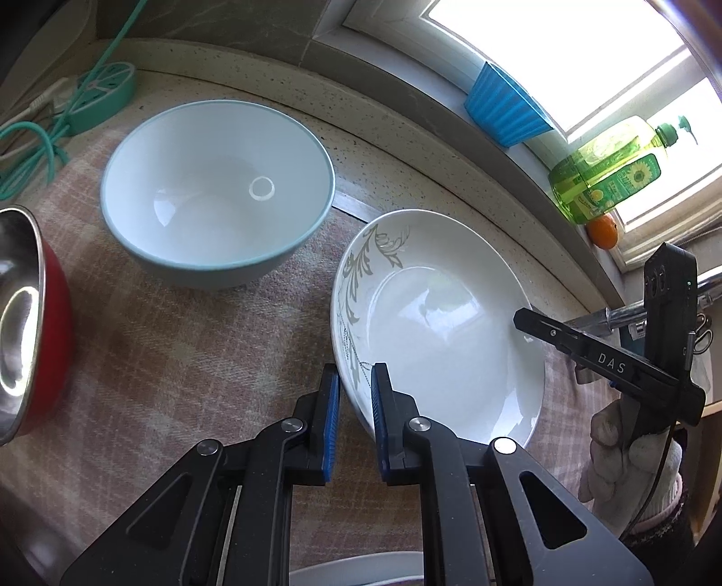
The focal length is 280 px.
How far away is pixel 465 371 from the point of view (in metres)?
0.184

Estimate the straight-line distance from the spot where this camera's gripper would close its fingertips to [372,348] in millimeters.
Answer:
32

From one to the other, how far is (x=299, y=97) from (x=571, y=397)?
1.612 ft

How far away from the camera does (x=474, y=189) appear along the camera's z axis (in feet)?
0.987

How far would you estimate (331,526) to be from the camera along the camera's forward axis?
0.121 metres

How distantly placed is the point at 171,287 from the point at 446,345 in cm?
17.8

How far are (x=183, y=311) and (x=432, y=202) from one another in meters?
0.271

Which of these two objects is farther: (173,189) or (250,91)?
(250,91)

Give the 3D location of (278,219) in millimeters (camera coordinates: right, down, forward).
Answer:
(-38, -39, 128)

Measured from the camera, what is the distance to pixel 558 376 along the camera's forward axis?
262 millimetres

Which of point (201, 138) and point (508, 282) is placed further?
point (508, 282)

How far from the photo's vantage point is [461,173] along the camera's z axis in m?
0.285

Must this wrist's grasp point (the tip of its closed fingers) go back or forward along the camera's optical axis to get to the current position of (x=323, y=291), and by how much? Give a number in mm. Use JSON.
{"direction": "forward", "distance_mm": 35}

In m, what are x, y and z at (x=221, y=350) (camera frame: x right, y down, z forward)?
(-0.070, 0.026, 0.130)

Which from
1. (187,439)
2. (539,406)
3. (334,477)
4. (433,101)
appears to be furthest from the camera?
(433,101)

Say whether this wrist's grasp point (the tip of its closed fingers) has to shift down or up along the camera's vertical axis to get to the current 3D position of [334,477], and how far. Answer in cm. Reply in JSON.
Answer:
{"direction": "down", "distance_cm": 6.5}

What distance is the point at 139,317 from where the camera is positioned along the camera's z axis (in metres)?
0.114

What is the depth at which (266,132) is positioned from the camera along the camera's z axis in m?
0.127

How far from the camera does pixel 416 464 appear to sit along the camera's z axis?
0.064 meters

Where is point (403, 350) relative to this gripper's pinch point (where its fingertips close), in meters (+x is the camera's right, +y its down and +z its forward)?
(0.030, -0.003, 0.039)

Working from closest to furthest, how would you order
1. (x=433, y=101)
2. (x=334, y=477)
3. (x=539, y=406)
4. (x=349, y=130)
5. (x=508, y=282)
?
(x=334, y=477), (x=539, y=406), (x=508, y=282), (x=433, y=101), (x=349, y=130)

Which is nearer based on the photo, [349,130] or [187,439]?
[187,439]

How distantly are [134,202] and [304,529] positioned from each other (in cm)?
18.7

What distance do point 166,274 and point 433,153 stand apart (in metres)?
0.291

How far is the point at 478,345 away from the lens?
196 mm

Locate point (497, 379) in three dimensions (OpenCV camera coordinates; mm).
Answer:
(109, 62, 186)

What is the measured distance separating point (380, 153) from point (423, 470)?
12.06 inches
